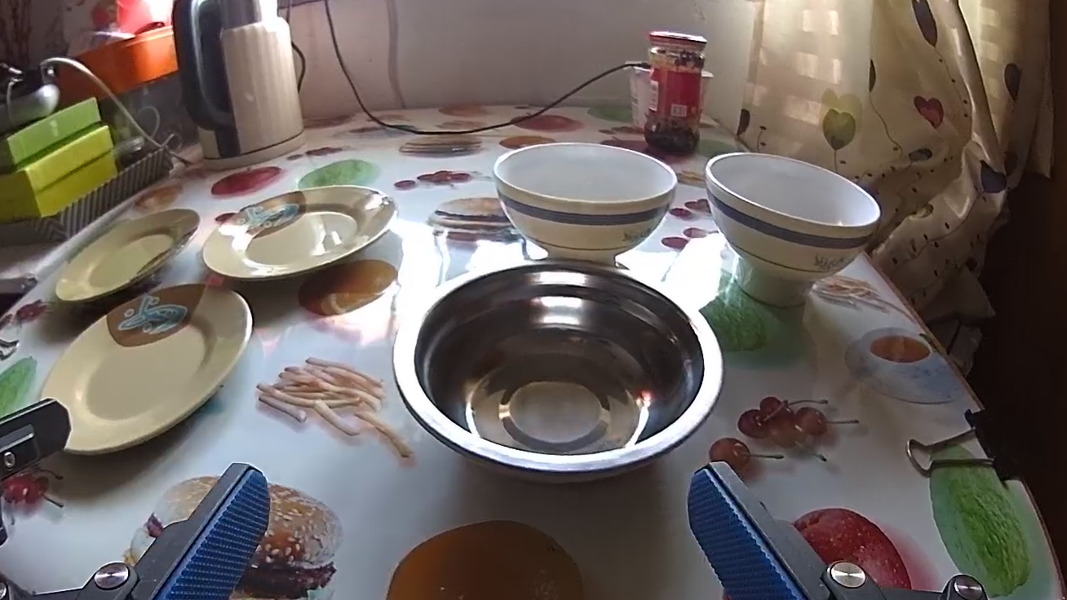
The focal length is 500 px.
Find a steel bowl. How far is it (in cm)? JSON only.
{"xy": [558, 368], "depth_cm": 23.4}
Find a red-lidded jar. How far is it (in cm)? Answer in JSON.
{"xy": [677, 89], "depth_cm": 46.7}
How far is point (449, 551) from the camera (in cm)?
16.4
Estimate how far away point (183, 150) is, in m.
0.705
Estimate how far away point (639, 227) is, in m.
0.261
